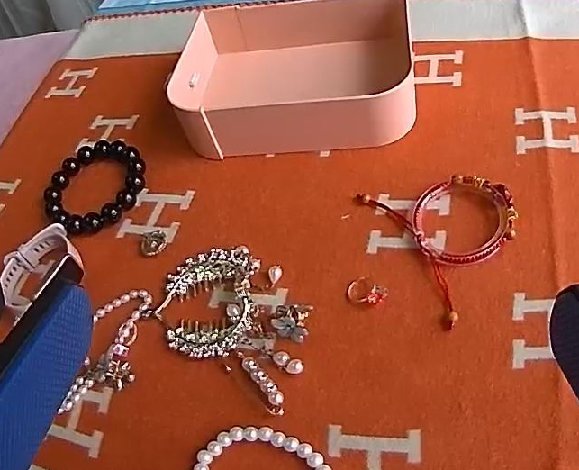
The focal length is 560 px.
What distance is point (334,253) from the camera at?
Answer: about 13.1 in
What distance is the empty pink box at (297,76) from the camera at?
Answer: about 17.2 in
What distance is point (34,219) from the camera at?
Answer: about 16.1 in
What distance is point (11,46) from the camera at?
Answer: about 34.1 in
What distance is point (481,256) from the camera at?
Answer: about 11.9 in
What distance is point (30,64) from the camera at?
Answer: about 31.7 in
